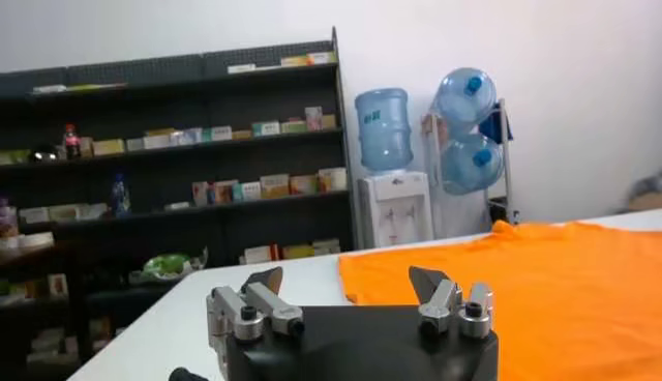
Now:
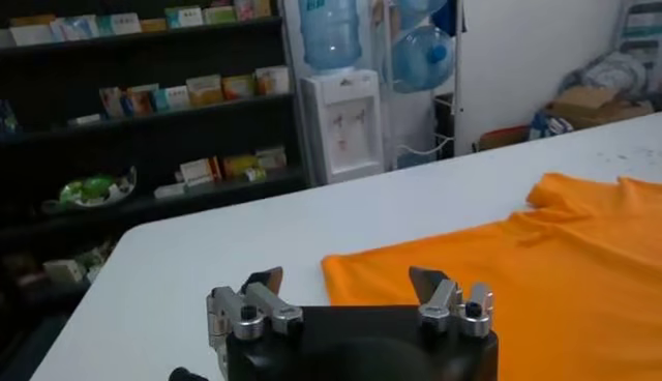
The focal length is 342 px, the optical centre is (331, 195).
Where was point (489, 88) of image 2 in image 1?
[548, 193]
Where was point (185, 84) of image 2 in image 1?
[259, 180]
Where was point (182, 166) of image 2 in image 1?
[246, 250]
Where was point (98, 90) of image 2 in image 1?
[192, 183]
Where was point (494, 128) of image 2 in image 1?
hidden
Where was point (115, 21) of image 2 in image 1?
[215, 131]
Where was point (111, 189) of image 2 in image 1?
[184, 265]
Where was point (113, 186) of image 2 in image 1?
[186, 263]
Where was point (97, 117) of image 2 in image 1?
[187, 204]
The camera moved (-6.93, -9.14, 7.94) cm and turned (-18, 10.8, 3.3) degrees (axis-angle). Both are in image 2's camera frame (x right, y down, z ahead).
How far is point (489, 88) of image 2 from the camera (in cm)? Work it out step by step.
Match in image 1: (548, 193)
Lens distortion: small
With the camera's turn undone = (548, 193) rotated by (18, -10.8, -3.3) degrees = (472, 76)
Shift in x = 472 - 489 = -17 px
Pixels from centre = 472 - 331 = 141 px
Depth = (focal length · move right - pixels from centre · move ahead) / shift = (342 · (-6.93) - 141 · 7.94) / (-17) = (-2370.06 - 1119.54) / (-17) = -3489.6 / (-17) = 205.3 cm
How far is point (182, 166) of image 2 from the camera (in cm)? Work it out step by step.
Match in image 1: (246, 250)
Lens distortion: small
With the camera's turn undone = (246, 250) rotated by (18, -10.8, -3.3) degrees = (174, 149)
Shift in y = 149 - 166 = -17 px
Pixels from centre = 149 - 195 = -46 px
Depth = (focal length · move down - pixels from centre · move ahead) / shift = (342 · (-9.14) - (-46) · 7.94) / (-17) = (-3125.88 - (-365.24)) / (-17) = -2760.64 / (-17) = 162.4 cm
